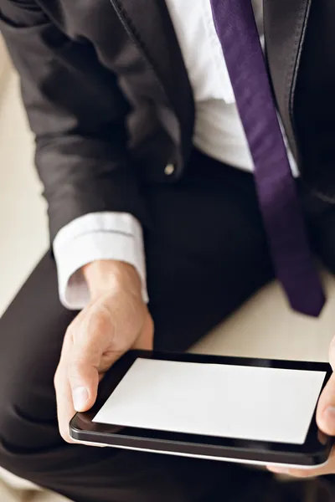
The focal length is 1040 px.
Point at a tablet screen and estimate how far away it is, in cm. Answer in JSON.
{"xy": [215, 401], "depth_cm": 79.1}
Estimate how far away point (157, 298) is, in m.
0.973
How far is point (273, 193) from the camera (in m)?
0.937
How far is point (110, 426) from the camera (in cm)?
78.8
